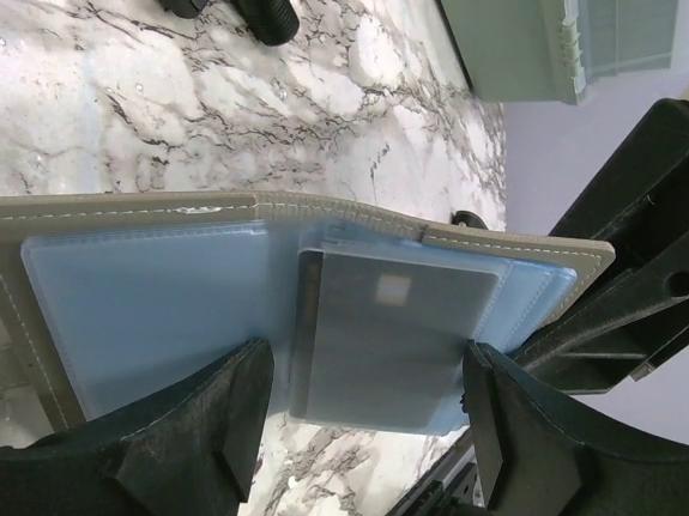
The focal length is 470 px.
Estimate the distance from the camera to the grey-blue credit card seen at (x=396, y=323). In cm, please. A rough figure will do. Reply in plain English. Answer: Looking through the camera, the grey-blue credit card seen at (x=396, y=323) is about 14 cm away.
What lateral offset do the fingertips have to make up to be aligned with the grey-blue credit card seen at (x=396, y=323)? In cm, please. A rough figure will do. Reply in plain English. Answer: The lateral shift required before the jaws line up with the grey-blue credit card seen at (x=396, y=323) is 1 cm to the right.
